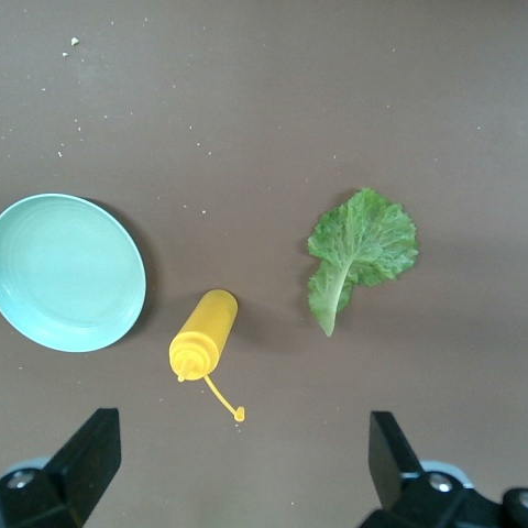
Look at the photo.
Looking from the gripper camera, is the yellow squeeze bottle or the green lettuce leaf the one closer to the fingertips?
the yellow squeeze bottle
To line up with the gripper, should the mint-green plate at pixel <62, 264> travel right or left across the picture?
right
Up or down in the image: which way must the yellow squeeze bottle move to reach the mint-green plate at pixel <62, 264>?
up
